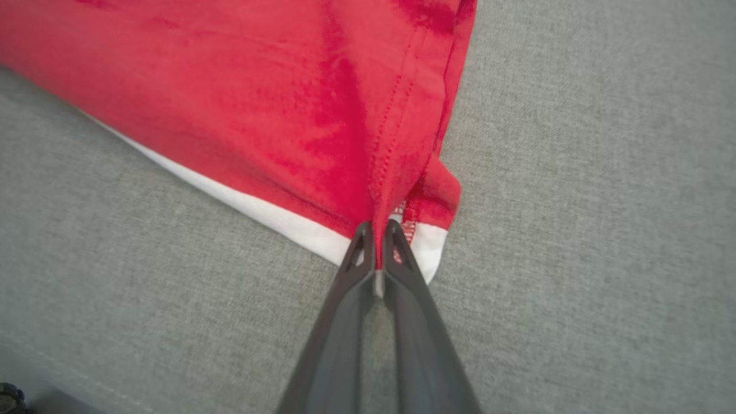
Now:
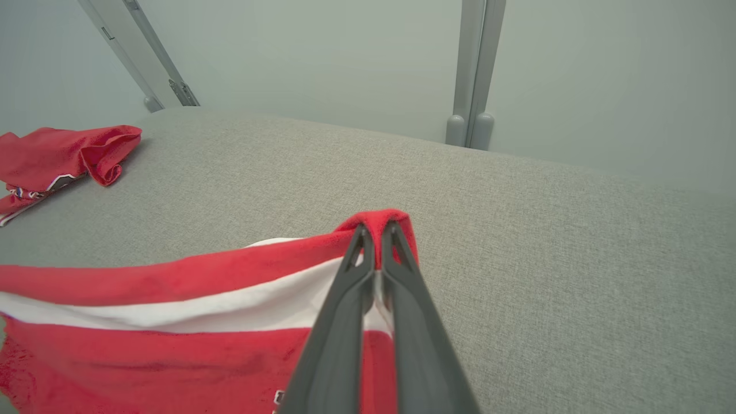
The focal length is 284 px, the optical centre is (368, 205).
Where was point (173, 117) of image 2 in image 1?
out of view
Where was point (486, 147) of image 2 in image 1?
out of view
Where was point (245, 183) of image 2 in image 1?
out of view
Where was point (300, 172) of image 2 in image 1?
out of view
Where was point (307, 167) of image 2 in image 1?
out of view
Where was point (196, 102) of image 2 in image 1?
out of view
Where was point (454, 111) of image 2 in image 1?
out of view
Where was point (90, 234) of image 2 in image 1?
out of view
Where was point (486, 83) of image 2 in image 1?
out of view
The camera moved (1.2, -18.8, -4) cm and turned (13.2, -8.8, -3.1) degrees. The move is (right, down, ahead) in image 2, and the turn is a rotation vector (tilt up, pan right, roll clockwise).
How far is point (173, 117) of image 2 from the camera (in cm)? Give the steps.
In image 1: out of view, so can't triangulate
Estimated depth ~ 51.9 cm
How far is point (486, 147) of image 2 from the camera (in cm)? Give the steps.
In image 1: out of view, so can't triangulate
Estimated depth ~ 64.3 cm
